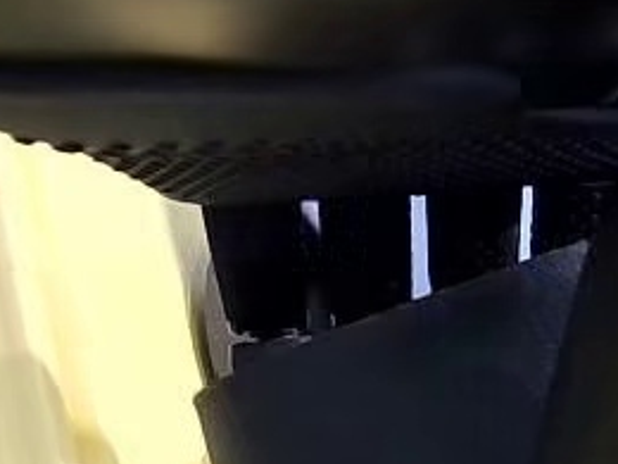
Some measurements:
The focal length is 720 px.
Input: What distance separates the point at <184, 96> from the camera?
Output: 6.9 cm
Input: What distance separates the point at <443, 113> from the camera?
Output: 6.7 cm
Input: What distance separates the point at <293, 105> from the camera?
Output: 6.8 cm
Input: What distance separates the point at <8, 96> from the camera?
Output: 7.1 cm
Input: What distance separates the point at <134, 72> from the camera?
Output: 6.7 cm
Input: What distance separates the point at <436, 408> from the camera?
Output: 10.9 cm
